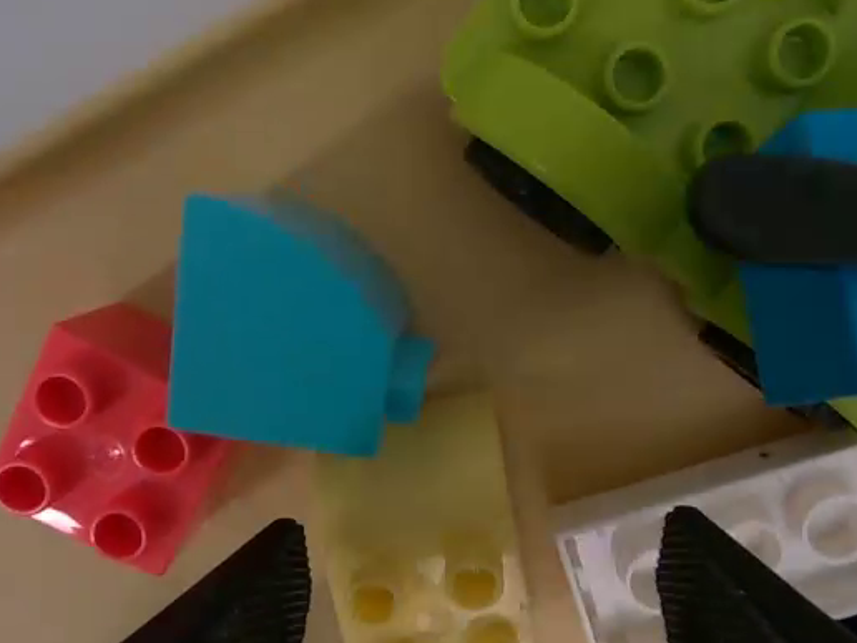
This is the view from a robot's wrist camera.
Query: If the gripper must move away from the red brick at pixel (x=102, y=441), should it shift left or right in this view?
Result: right
Query: Seen from the camera, which direction should I sweep my arm to get from the translucent yellow brick at pixel (x=424, y=557) over to the red brick at pixel (x=102, y=441): right or left?
Result: left
Query: Suppose the translucent yellow brick at pixel (x=424, y=557) and the white brick at pixel (x=766, y=532) trade spots. Would the translucent yellow brick at pixel (x=424, y=557) then be the one farther left in the image?
Result: no
